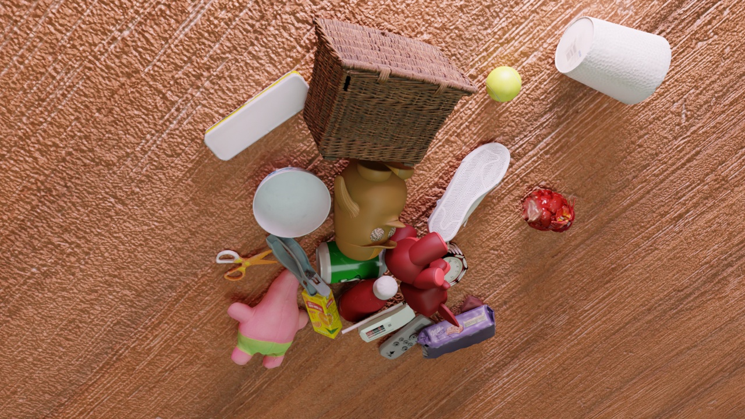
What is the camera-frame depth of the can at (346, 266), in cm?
112.5
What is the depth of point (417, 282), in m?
1.023
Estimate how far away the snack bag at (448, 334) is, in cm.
132.4
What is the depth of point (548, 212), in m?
1.133
